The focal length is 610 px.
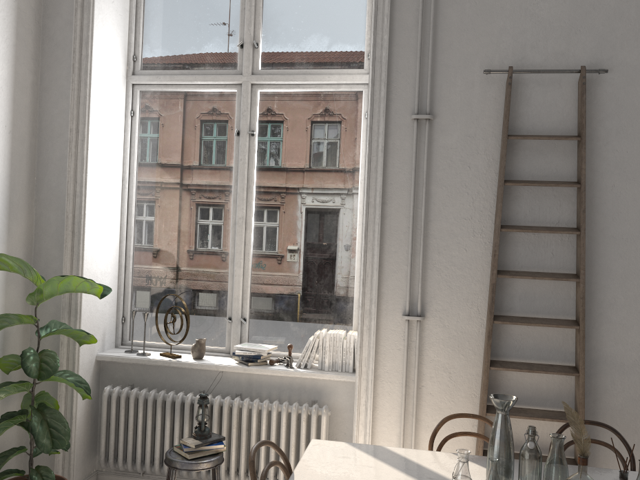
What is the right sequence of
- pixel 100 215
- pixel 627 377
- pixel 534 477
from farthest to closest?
pixel 100 215, pixel 627 377, pixel 534 477

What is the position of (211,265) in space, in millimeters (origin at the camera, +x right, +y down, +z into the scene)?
(-767, 180, 4299)

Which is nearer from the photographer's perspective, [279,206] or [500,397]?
[500,397]

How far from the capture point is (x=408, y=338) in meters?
3.56

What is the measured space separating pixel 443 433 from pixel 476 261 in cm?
101

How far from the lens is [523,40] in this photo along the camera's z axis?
11.4 feet

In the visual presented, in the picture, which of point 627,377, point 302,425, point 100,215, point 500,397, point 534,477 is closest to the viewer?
point 534,477

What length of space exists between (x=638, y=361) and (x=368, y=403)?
1.50m

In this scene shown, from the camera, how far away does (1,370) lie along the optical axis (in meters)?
3.72

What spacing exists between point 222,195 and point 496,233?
191 centimetres

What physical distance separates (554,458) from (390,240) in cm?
154

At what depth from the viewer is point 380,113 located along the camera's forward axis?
11.7 feet

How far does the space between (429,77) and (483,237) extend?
97 centimetres

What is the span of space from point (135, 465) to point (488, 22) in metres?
3.52

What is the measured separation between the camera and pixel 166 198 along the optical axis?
172 inches

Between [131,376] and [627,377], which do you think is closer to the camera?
[627,377]

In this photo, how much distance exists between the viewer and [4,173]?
3.68m

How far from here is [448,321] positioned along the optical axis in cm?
353

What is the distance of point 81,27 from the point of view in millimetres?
3918

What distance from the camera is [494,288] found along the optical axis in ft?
11.1

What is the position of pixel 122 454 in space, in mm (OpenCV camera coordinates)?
(-1287, 1394, 3960)

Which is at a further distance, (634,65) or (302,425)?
(302,425)

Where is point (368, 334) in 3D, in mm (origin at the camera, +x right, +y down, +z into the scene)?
(288, 555, 3594)
